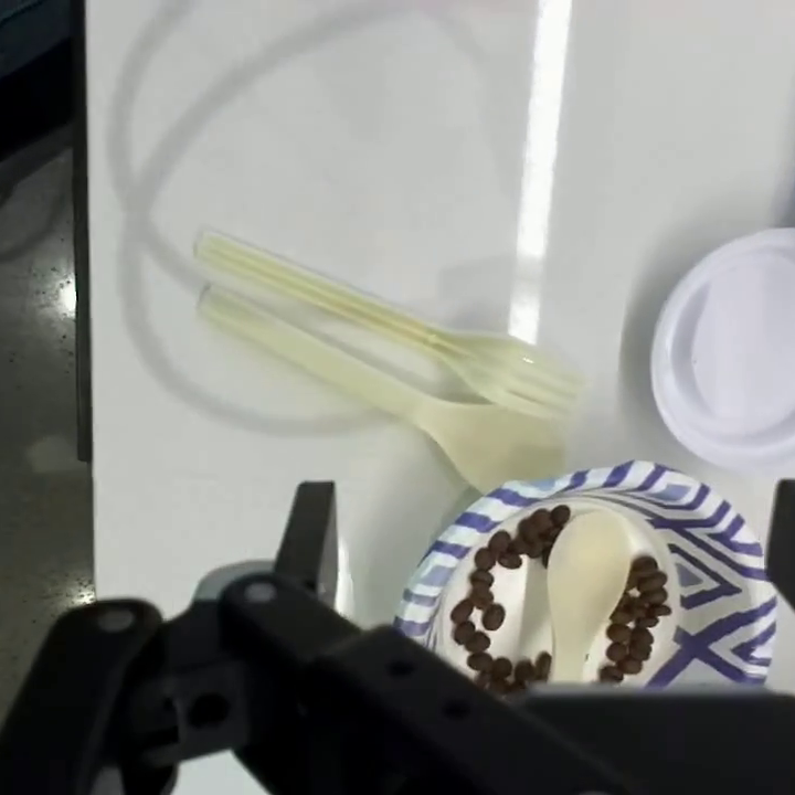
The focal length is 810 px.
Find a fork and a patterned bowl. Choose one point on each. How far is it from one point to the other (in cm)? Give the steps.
Fork: at (512, 373), depth ≈ 30.1 cm
Patterned bowl: at (713, 644), depth ≈ 32.2 cm
Gap across the image ≈ 13.5 cm
Depth gap = 32.2 - 30.1 = 2.1 cm
Distance = √(gap across the image² + depth gap²) = √(13.5² + 2.1²) = 13.7 cm
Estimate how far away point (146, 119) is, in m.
0.267
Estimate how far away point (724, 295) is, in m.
0.315
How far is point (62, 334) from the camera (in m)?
1.127
